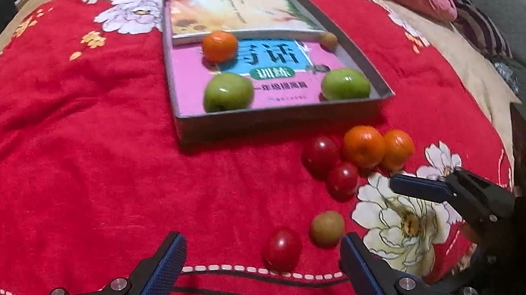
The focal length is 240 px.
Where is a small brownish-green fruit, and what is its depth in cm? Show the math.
Pixel: (327, 228)
Edge pixels: (325, 247), (329, 210)
Size in the image = sqrt((329 - 325)**2 + (247 - 210)**2) = 37 px
Physical size ~ 2.9 cm
Distance from the camera = focal length * physical size / size in the image = 240 * 2.9 / 37 = 18.8 cm
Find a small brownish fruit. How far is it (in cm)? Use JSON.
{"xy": [328, 40], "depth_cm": 28.0}
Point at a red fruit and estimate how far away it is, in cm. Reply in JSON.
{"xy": [281, 248], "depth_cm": 15.4}
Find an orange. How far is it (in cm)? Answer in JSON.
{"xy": [219, 46], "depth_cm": 21.5}
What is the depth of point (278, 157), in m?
0.202
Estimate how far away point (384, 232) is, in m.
0.192
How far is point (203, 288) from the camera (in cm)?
14.4
